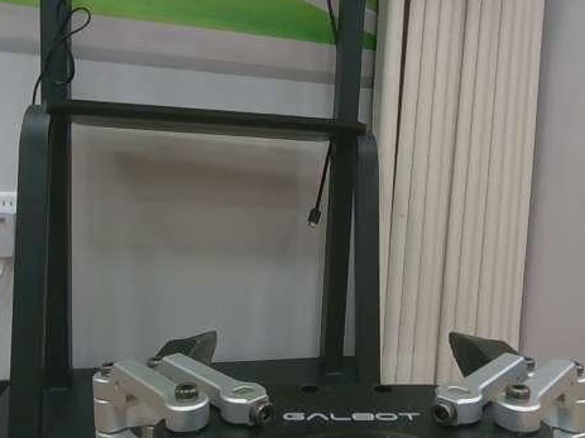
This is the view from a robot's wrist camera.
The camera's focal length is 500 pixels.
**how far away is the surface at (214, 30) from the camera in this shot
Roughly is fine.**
Somewhere near 101 cm.

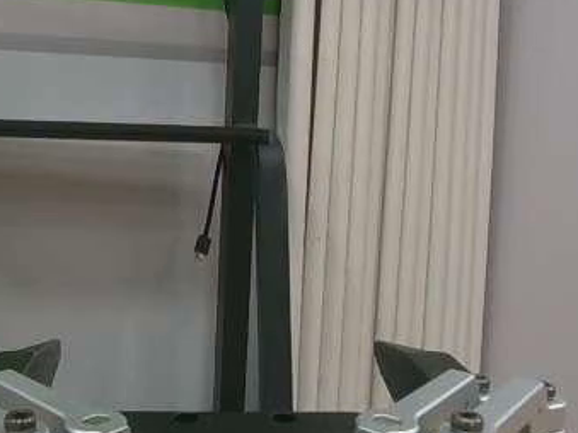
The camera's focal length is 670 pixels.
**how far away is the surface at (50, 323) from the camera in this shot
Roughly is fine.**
Somewhere near 104 cm.

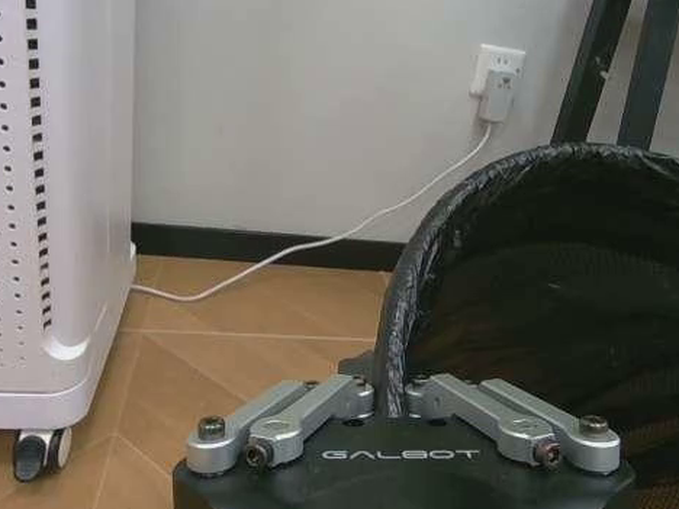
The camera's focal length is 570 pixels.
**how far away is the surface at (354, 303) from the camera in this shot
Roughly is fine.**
Somewhere near 97 cm.

